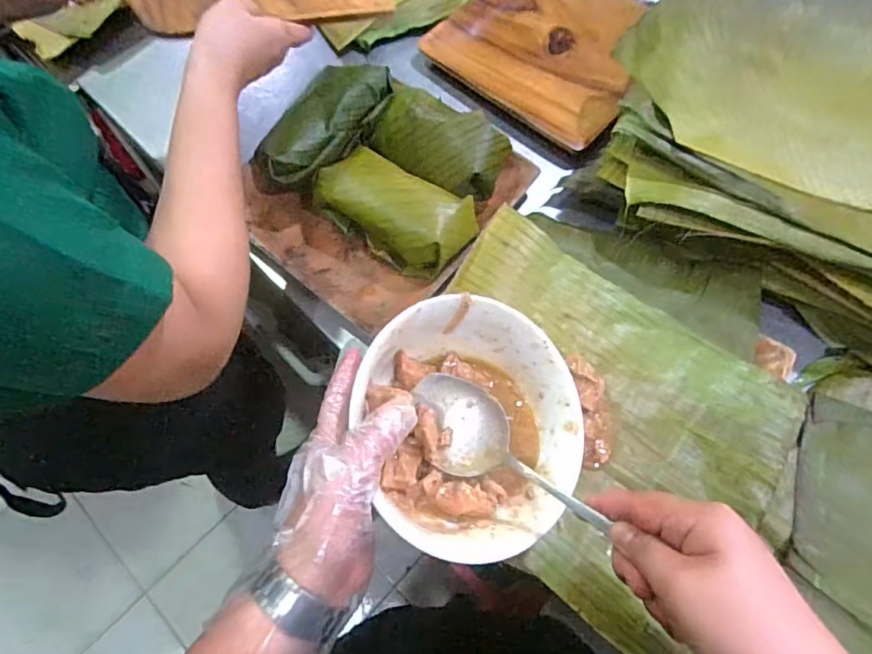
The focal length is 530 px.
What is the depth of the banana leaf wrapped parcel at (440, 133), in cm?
54.6
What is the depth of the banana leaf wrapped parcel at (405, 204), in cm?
51.3
